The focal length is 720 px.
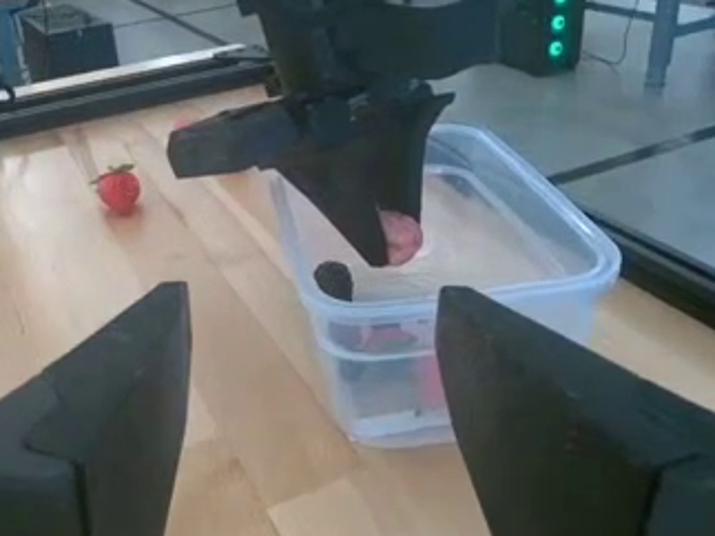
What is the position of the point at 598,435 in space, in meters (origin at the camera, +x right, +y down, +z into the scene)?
(0.021, 0.015, 0.071)

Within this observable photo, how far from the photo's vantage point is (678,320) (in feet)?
1.304

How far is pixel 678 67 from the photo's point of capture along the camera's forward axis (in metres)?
3.578

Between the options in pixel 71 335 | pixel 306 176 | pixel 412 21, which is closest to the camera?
pixel 412 21

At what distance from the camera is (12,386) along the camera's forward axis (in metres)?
0.350

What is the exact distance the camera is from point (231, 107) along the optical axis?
28.66 inches

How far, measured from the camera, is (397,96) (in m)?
0.340

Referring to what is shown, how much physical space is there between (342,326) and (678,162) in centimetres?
267.5

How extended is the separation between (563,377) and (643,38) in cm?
411.2

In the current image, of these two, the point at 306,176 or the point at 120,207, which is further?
the point at 120,207

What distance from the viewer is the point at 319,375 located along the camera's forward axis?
1.183 feet

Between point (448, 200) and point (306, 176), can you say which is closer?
point (306, 176)

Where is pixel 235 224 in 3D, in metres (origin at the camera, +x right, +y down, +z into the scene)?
(-0.086, -0.030, 0.498)

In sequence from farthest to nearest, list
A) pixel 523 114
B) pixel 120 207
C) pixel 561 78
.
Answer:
pixel 561 78 > pixel 523 114 > pixel 120 207

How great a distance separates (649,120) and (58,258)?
2.947 metres

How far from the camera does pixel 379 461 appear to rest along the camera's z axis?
31.3cm

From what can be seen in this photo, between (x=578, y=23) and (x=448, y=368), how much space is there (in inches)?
140.16

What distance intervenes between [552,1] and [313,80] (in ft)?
10.666

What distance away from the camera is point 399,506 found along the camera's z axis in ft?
0.965

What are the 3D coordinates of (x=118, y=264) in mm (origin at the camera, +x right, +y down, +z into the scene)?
(-156, -2, 452)

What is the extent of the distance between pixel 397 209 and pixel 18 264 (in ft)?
0.857

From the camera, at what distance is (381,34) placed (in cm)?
30.9

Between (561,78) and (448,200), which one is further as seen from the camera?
(561,78)
